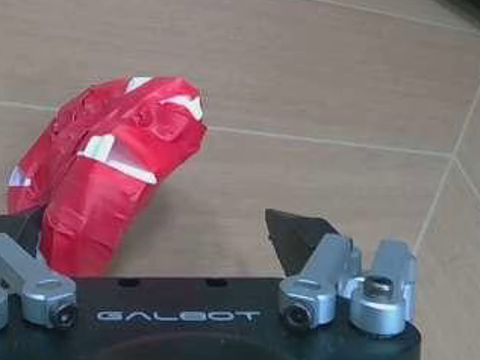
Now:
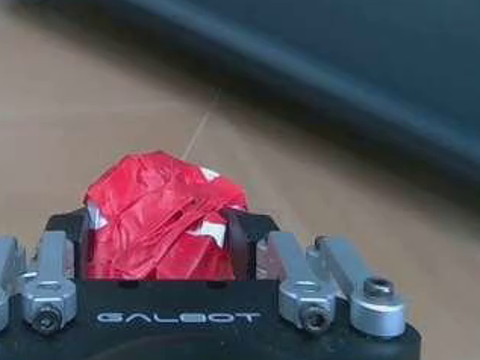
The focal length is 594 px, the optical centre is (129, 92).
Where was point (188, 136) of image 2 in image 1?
out of view
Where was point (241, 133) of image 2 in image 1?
out of view
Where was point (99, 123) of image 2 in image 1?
[399, 26]
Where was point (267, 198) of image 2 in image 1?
out of view
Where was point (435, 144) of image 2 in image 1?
out of view
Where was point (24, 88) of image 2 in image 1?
out of view
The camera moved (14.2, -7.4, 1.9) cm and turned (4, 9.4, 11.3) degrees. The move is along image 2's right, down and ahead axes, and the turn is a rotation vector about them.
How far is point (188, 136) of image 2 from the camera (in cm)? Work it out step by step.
Match in image 1: out of view, so can't triangulate
Depth by eye ~ 47.4 cm
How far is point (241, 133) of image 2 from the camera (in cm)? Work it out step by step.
Match in image 1: out of view, so can't triangulate
Depth by eye ~ 49.6 cm
